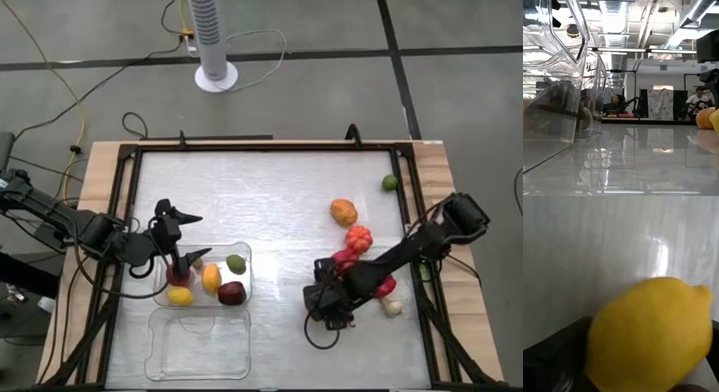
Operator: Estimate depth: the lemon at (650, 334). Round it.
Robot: ~3 inches.
